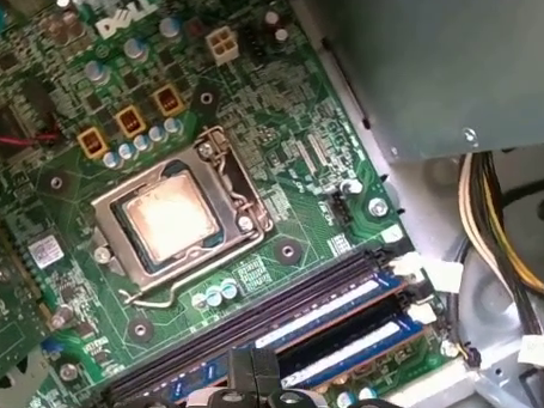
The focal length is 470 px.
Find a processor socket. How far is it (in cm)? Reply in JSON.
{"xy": [190, 212], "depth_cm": 20.3}
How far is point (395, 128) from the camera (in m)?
0.18
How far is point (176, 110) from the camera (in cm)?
19.6
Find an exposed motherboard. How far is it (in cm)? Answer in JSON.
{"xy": [147, 196], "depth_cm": 20.2}
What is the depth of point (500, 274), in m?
0.21
